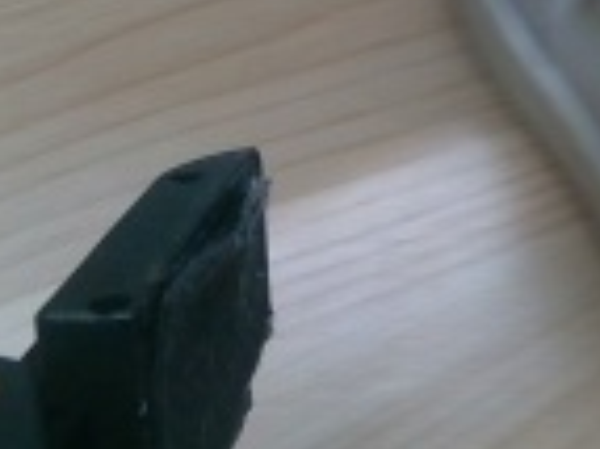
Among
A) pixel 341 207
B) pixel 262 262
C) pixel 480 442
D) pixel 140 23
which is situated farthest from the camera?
pixel 140 23

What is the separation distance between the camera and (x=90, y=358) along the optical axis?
0.073m

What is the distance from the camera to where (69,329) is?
0.238 feet

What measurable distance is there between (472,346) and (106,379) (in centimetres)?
10.4

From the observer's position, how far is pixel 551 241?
0.575 ft

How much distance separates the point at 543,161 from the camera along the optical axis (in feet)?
0.603

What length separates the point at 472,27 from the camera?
19.4 cm

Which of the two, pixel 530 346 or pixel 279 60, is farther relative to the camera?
pixel 279 60

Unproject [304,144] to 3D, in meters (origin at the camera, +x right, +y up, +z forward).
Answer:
(0.001, 0.016, 0.188)

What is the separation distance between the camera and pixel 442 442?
0.157 m

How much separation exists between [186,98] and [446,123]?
5.4 cm

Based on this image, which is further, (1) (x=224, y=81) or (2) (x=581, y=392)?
(1) (x=224, y=81)

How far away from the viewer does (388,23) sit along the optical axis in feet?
0.666

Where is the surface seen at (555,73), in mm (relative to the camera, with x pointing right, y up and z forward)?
(49, 29, 168)

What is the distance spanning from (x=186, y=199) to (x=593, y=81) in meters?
0.092

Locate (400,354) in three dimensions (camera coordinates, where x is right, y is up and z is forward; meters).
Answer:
(0.019, -0.023, 0.165)

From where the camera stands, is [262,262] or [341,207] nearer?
[262,262]

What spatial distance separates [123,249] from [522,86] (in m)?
0.116

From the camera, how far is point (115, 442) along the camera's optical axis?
0.245ft

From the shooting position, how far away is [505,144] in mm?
186

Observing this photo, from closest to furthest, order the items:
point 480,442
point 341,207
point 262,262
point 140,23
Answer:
point 262,262 → point 480,442 → point 341,207 → point 140,23

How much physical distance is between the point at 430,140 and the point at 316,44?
0.035 meters
